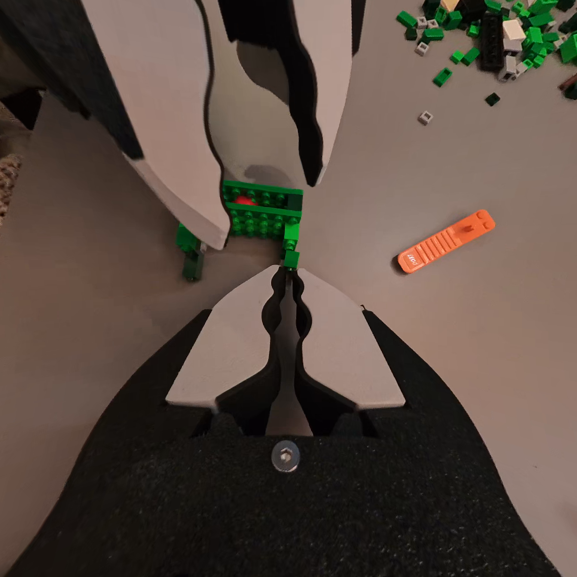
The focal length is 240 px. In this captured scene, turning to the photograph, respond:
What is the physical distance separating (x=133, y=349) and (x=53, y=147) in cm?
14.1

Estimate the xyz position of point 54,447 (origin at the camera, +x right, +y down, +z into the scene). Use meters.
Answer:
(-0.122, 0.083, 0.126)

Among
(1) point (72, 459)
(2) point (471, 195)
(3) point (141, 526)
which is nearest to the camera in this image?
(3) point (141, 526)

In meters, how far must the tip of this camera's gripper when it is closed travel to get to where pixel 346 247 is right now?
0.05

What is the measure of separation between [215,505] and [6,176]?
0.844 feet

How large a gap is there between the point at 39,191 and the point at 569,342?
1.180 feet

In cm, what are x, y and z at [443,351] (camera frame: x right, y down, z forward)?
(10.0, 4.1, 15.6)

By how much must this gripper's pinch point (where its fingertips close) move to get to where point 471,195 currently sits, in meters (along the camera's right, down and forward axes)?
(0.136, -0.059, 0.037)

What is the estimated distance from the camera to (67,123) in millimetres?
159

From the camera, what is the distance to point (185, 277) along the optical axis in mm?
149

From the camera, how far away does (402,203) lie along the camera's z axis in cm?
17.4

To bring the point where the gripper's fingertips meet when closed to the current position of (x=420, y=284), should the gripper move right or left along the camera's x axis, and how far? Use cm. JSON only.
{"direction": "right", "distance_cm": 8.9}

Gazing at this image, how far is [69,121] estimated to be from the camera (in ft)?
0.52

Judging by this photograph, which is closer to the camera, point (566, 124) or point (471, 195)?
point (471, 195)

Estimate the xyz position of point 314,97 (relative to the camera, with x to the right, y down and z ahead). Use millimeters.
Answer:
(11, -76, 97)

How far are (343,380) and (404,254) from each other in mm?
121

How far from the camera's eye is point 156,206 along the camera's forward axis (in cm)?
15.5

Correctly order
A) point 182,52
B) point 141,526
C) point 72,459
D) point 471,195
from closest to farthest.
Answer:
point 141,526
point 182,52
point 72,459
point 471,195

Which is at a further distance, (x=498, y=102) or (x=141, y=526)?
(x=498, y=102)

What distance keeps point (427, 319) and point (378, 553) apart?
145mm

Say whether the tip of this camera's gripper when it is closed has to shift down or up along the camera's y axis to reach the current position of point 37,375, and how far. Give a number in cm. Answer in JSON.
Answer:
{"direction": "down", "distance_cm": 5.7}

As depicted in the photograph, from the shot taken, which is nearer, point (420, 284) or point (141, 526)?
point (141, 526)

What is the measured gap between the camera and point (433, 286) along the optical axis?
0.539 ft

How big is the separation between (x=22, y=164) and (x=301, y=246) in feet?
0.60

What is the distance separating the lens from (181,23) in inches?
2.34

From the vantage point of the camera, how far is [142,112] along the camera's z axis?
0.07 meters

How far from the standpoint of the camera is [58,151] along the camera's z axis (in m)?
0.15
